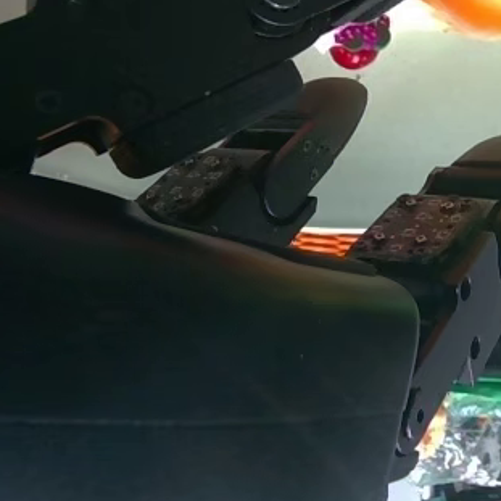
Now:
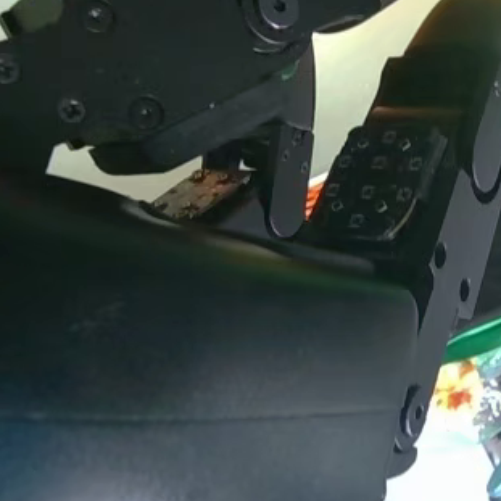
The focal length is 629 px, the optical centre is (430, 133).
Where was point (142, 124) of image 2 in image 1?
on the gripper
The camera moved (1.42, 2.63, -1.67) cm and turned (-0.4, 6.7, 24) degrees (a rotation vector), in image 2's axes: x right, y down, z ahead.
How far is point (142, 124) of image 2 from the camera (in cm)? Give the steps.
In image 1: it moves with the camera, so can't triangulate
Depth by eye ≈ 7.2 cm
